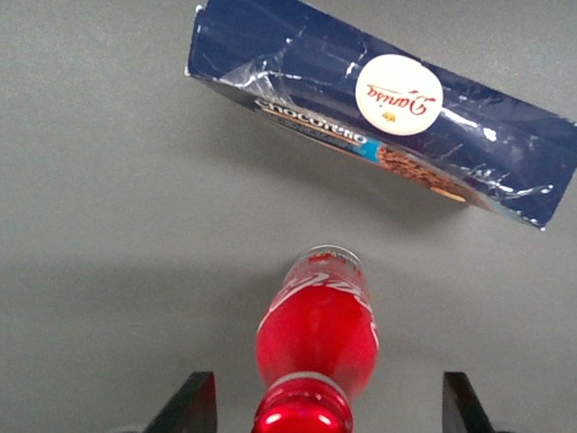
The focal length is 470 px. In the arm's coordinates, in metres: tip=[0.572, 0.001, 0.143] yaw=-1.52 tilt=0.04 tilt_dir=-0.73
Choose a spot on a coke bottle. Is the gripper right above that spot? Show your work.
Coke bottle: pixel (316, 347)
Spot straight below the gripper: (323, 387)
Gap right in the picture ≈ -0.003 m
Gap up in the picture ≈ 0.010 m
Picture right, in the arm's axes = (cos(yaw), sin(yaw)) = (cos(-1.52), sin(-1.52)) = (0.051, -0.999)
Picture up, in the arm's axes = (-sin(yaw), cos(yaw)) = (0.999, 0.051)
Move = gap right × picture right + gap up × picture up = -0.003 × (0.051, -0.999) + 0.010 × (0.999, 0.051) = (0.010, 0.004) m
New position = tip + move = (0.572, 0.001) + (0.010, 0.004) = (0.582, 0.005) m
Length of the move = √(0.010² + 0.004²) = 0.011 m
Lined up (within 0.02 m)? 0.011 < 0.02, so yes
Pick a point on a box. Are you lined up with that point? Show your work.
Box: pixel (291, 62)
Spot straight below the gripper: (323, 387)
Gap right in the picture ≈ -0.010 m
Gap up in the picture ≈ 0.111 m
Picture right, in the arm's axes = (cos(yaw), sin(yaw)) = (cos(-1.52), sin(-1.52)) = (0.051, -0.999)
Picture up, in the arm's axes = (-sin(yaw), cos(yaw)) = (0.999, 0.051)
Move = gap right × picture right + gap up × picture up = -0.010 × (0.051, -0.999) + 0.111 × (0.999, 0.051) = (0.110, 0.016) m
New position = tip + move = (0.572, 0.001) + (0.110, 0.016) = (0.682, 0.017) m
Length of the move = √(0.110² + 0.016²) = 0.111 m
Lined up (within 0.02 m)? 0.111 ≥ 0.02, so no
